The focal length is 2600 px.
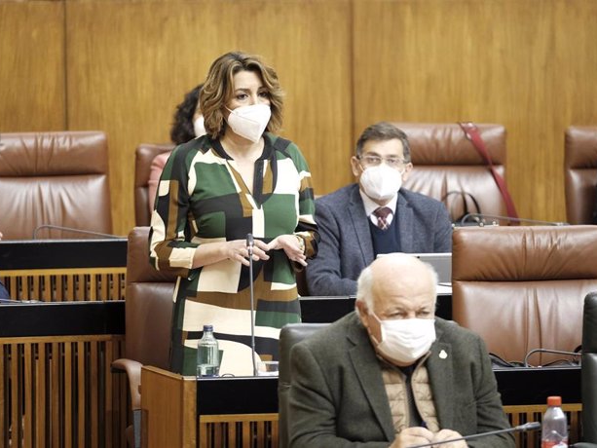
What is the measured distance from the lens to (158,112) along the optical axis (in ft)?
49.6

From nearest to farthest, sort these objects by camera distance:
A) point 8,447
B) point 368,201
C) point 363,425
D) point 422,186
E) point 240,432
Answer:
point 363,425, point 240,432, point 8,447, point 368,201, point 422,186

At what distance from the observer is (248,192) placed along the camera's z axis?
6964 mm

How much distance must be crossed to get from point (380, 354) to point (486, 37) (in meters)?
9.68

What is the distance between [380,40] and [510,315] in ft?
23.2

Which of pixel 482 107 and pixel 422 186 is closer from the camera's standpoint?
pixel 422 186

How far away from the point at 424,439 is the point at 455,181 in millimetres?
7434

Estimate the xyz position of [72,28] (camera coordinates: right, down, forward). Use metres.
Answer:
(-1.30, -1.12, 14.95)

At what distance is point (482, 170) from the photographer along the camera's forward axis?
12769 millimetres

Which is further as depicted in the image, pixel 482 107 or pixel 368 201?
pixel 482 107

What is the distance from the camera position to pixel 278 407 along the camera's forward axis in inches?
257

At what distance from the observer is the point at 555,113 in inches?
606

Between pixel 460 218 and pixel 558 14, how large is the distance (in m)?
3.00

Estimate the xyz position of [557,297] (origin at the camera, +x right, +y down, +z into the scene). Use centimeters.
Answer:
(82, 23, 822)

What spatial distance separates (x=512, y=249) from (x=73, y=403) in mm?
1471

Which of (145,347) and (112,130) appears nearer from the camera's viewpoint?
(145,347)

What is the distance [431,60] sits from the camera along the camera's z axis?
49.8 ft

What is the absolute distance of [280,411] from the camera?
6.01 m

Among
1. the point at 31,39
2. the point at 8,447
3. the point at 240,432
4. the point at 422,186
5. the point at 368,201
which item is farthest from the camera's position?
the point at 31,39

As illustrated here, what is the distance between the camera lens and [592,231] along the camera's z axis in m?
8.18

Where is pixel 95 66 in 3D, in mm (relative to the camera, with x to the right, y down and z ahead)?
(-1169, -908, 15004)

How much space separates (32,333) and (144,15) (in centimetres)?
692

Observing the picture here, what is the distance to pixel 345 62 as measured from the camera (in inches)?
597
